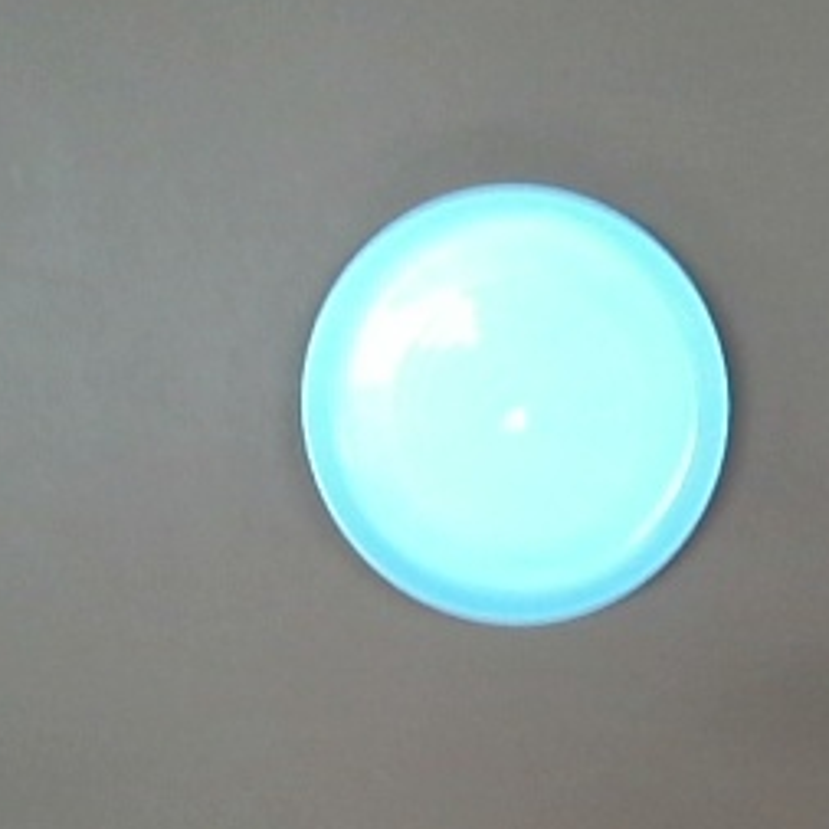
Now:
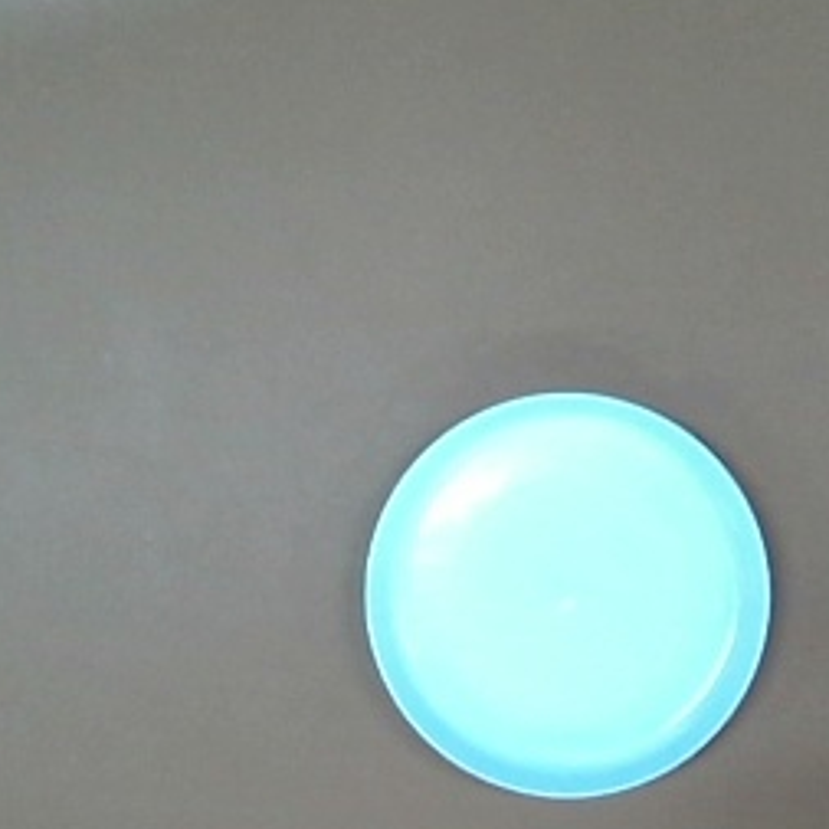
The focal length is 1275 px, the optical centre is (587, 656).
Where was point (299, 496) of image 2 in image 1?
[229, 313]
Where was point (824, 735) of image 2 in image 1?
[792, 548]
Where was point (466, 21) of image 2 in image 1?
out of view
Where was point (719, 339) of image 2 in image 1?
[669, 121]
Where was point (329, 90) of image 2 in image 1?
out of view
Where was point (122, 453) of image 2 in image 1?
[39, 274]
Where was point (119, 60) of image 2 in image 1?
out of view
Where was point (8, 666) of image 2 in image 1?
out of view
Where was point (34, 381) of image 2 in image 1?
out of view
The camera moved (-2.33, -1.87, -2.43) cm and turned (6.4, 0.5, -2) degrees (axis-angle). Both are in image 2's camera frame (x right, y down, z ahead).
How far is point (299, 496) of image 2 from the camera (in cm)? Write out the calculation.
Same point in image 1: (229, 313)
Lens distortion: small
Without the rotation = (229, 313) rotated by (-6.4, -0.5, 2) degrees = (235, 449)
Parallax in x = 235 - 299 = -64 px
Pixels from centre = 235 - 587 = -352 px
Depth = (focal length × move right - pixels from centre × move ahead) / parallax = (1275 × (-2.33) - (-352) × (-2.43)) / (-64) = (-2970.75 - 855.36) / (-64) = -3826.11 / (-64) = 59.8 cm
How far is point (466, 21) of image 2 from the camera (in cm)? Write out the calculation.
Same point in image 1: out of view, so can't triangulate
Depth by eye ≈ 57.4 cm
